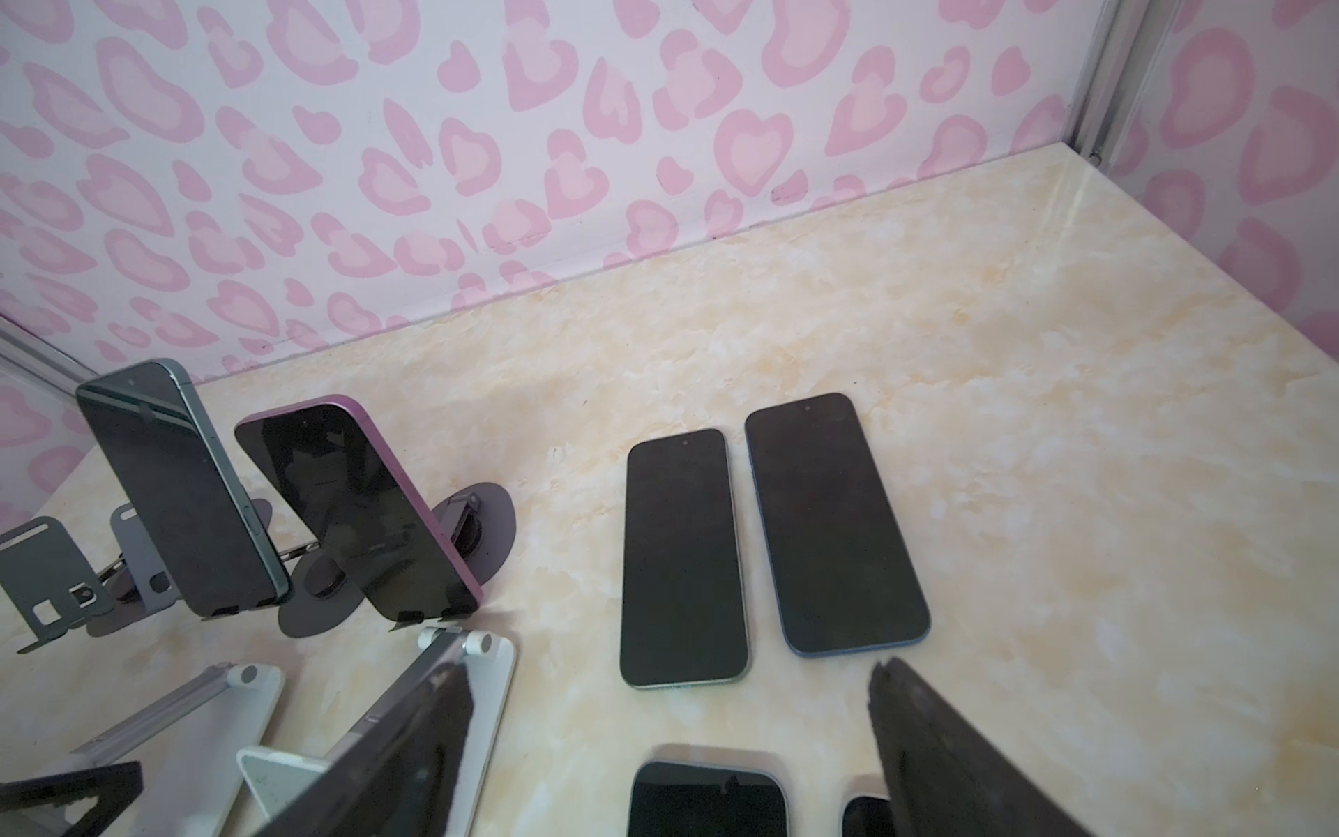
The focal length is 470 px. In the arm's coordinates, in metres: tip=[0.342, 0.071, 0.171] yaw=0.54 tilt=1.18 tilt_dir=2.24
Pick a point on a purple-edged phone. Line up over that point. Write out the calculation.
Purple-edged phone: at (355, 508)
Going straight down, the gripper lands at: (760, 770)
Error right in the picture ~ -0.191 m
Error up in the picture ~ 0.107 m
Picture right, in the arm's axes = (cos(yaw), sin(yaw)) = (cos(0.54), sin(0.54)) = (0.858, 0.514)
Picture up, in the arm's axes = (-sin(yaw), cos(yaw)) = (-0.514, 0.858)
Move = error right * picture right + error up * picture up = -0.191 * (0.858, 0.514) + 0.107 * (-0.514, 0.858) = (-0.219, -0.006) m
Target = tip + move = (0.342, 0.071) + (-0.219, -0.006) = (0.123, 0.065) m
Length of the move = sqrt((-0.219)**2 + (-0.006)**2) = 0.219 m
Lined up before moving (within 0.02 m)? 0.219 >= 0.02, so no
